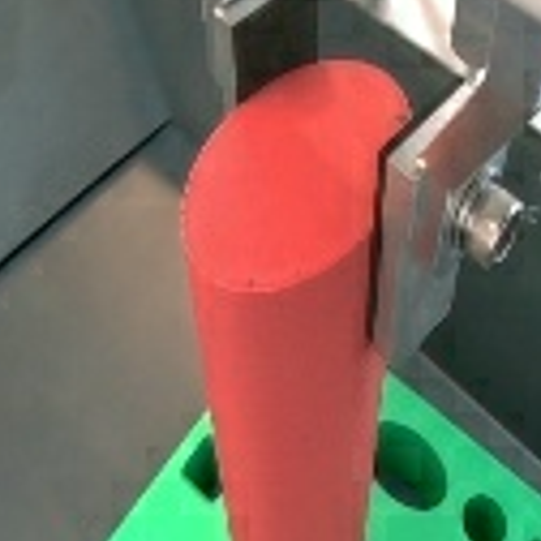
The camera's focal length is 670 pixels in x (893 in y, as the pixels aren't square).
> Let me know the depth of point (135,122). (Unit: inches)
23.7 inches.
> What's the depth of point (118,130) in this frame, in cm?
59.6 centimeters.
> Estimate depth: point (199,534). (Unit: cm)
37.5 centimeters.
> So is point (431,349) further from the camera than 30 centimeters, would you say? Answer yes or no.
Yes.
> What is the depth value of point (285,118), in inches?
5.6 inches.
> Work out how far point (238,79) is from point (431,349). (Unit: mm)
374 millimeters.
